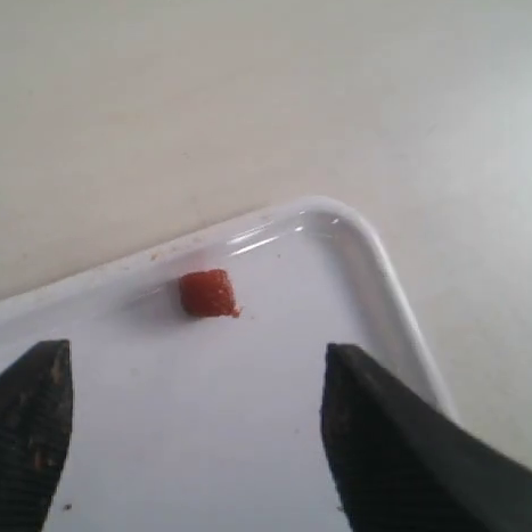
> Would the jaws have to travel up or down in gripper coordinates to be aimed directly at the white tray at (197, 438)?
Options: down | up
down
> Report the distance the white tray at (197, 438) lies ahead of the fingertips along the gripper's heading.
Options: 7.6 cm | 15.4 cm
7.6 cm
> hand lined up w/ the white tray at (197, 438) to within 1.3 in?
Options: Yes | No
No
